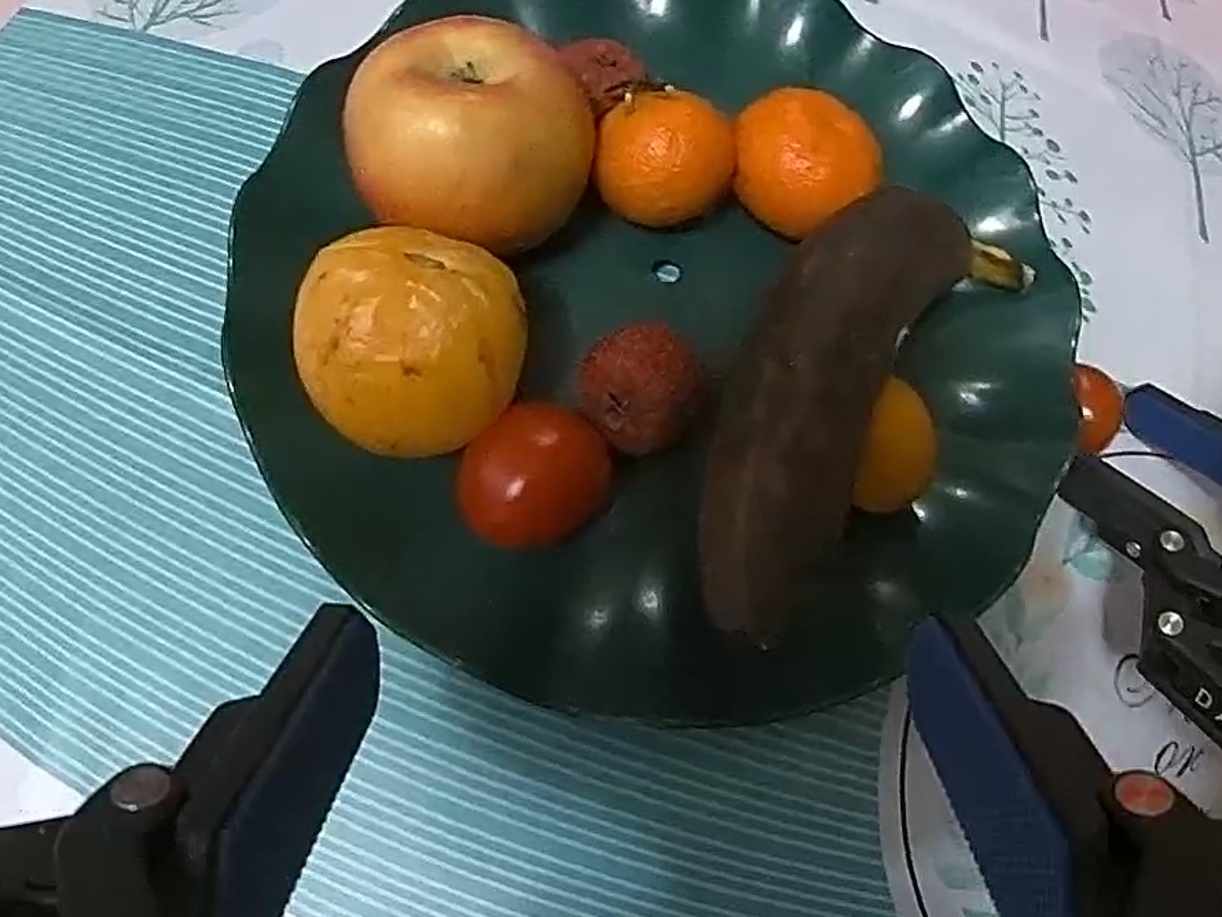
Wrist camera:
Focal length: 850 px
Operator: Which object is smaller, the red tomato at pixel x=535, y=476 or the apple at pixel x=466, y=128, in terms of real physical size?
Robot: the red tomato
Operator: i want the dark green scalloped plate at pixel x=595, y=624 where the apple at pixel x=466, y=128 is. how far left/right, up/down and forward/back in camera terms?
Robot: 29 millimetres left / 114 millimetres up / 7 millimetres back
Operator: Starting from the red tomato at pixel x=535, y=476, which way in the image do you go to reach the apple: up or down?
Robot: up
